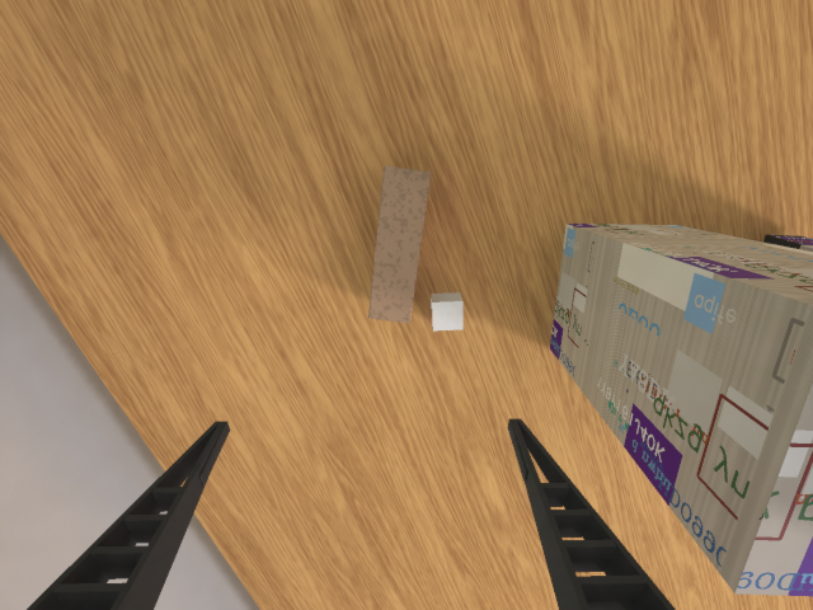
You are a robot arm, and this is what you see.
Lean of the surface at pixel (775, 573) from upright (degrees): 90 degrees
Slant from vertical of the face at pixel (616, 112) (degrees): 90 degrees
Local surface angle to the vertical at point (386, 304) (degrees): 90 degrees
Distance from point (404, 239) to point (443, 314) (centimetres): 6.5 centimetres
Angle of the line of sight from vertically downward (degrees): 18 degrees
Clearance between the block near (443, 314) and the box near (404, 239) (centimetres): 1.4 centimetres
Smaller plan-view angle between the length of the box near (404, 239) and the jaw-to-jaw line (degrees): 83 degrees
